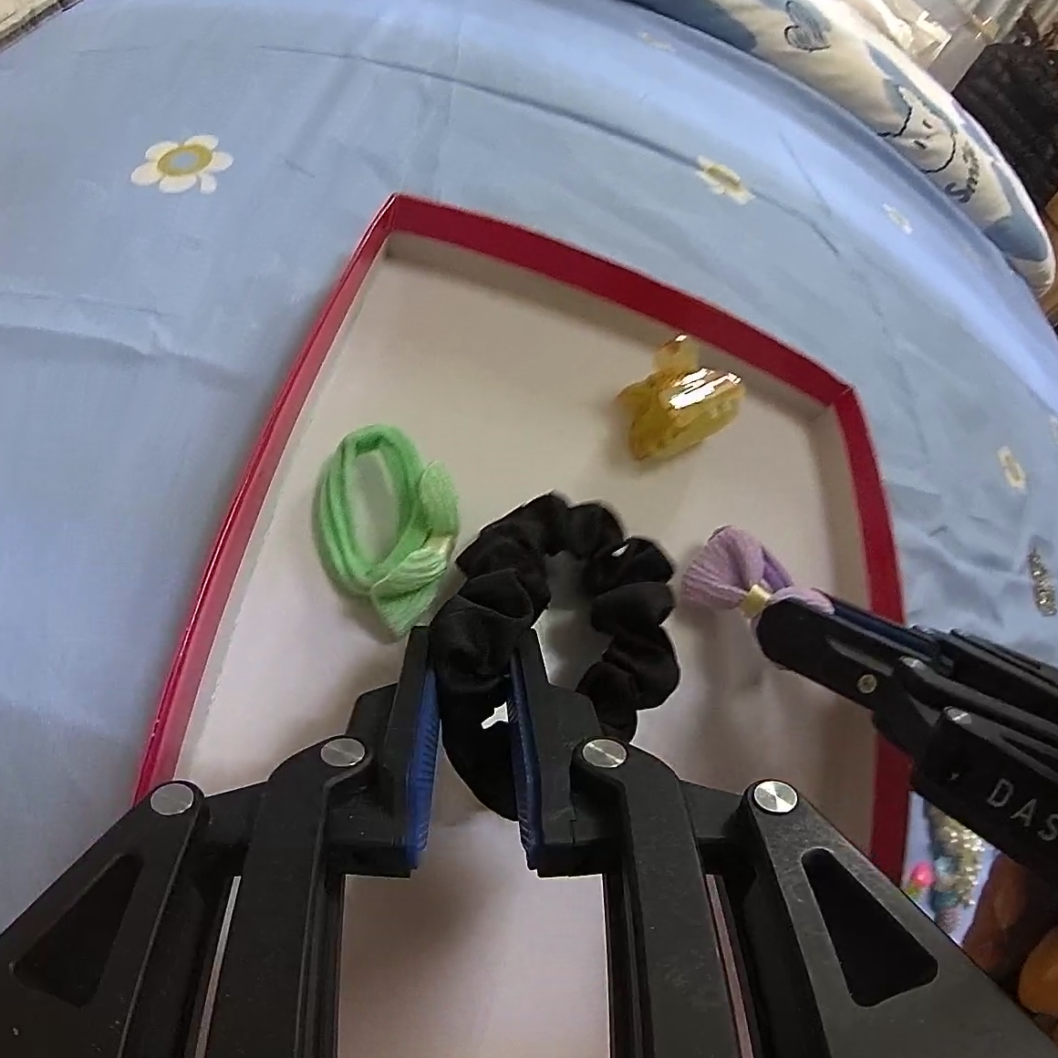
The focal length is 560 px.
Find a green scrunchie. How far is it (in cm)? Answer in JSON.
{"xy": [400, 584], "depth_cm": 12.8}
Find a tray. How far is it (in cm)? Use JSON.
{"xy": [497, 340], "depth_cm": 19.0}
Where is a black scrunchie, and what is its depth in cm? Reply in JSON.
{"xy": [477, 628], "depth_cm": 10.9}
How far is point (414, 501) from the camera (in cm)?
13.9
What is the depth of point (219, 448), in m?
0.146
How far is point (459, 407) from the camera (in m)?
0.174
